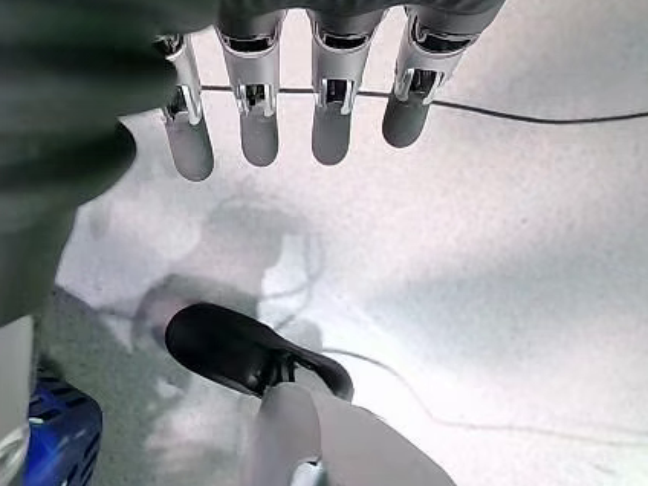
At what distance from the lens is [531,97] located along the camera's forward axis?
0.56 meters

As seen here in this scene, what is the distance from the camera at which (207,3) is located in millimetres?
58

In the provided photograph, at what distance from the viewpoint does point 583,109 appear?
0.57 meters

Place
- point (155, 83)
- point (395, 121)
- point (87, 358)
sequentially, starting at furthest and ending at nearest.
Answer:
point (87, 358) > point (395, 121) > point (155, 83)

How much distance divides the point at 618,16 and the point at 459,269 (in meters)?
0.34

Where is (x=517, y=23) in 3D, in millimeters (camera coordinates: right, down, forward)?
(214, -243, 570)

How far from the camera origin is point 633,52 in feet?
1.90

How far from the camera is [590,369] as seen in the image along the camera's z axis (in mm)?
547

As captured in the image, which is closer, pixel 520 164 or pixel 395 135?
pixel 395 135

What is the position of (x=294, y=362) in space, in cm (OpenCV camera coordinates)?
(-2.8, 11.5, 45.4)

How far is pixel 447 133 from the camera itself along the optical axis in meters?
0.55

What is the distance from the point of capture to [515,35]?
0.57m

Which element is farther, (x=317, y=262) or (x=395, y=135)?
(x=317, y=262)

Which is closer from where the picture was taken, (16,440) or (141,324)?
(16,440)

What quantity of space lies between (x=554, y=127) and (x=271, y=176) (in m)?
0.32

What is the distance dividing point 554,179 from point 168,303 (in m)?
0.44

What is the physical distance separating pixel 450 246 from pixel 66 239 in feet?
1.67

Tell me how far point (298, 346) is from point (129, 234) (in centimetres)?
21.9

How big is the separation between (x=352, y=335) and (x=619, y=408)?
0.30 meters

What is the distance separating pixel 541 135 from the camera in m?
0.56

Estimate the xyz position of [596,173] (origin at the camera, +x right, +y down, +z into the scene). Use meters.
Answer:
(0.300, -0.076, 0.564)

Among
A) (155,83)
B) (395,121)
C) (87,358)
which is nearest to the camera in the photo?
(155,83)

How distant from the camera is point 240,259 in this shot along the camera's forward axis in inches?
20.47
